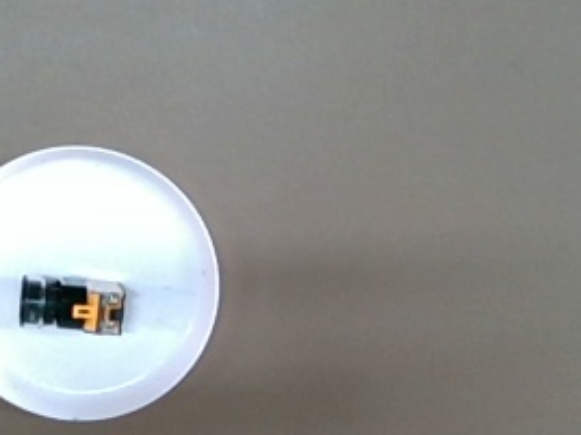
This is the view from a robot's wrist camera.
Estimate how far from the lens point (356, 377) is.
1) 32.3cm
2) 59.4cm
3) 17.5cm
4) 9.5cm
2
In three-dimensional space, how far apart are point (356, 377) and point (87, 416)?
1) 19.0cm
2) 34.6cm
1
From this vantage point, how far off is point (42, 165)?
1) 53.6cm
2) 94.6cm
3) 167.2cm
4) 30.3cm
1
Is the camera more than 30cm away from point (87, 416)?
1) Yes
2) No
1
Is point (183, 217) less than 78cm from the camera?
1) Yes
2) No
1
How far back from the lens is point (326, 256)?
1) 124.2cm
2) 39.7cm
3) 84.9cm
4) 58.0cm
4
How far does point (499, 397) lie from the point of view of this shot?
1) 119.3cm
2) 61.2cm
2
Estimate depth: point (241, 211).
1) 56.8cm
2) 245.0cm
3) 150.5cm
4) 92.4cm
1
